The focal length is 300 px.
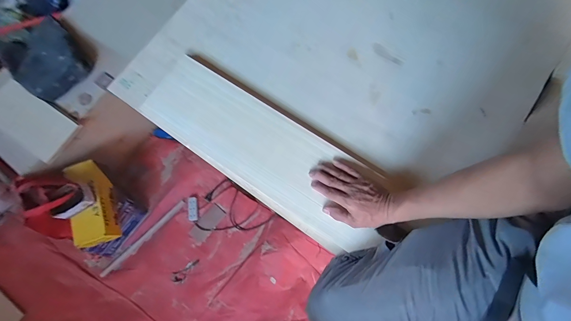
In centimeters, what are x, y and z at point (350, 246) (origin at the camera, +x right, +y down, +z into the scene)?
(13.8, 18.1, 62.9)

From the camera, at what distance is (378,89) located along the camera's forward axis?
29.22 inches

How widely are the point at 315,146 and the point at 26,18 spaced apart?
5.851 ft

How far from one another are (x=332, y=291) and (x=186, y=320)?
104.7 cm

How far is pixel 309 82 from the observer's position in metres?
0.73

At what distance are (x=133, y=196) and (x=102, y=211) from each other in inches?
10.95

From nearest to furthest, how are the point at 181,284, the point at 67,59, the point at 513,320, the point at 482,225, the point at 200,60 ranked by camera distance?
the point at 513,320, the point at 482,225, the point at 200,60, the point at 67,59, the point at 181,284

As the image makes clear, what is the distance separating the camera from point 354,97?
71.5 centimetres

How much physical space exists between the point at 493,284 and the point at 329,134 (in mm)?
422

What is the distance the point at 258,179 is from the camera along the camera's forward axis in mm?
679

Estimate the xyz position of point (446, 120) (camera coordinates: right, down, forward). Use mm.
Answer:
(376, -94, 697)

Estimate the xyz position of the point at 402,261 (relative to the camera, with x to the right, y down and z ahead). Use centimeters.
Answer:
(20.9, 18.0, 53.3)

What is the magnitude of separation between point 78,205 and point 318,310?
1.04m

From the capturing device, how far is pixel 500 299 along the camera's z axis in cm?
45.2

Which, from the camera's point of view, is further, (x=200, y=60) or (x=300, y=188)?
(x=200, y=60)

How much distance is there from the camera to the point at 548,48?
92.0 cm

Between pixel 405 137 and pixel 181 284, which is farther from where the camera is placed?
pixel 181 284

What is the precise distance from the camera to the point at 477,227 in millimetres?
505

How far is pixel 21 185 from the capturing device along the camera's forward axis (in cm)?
110.7

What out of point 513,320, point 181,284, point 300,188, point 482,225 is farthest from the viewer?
point 181,284

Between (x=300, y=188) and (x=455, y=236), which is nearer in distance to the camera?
(x=455, y=236)

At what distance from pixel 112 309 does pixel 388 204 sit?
4.550 feet

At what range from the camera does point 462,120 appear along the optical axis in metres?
0.69
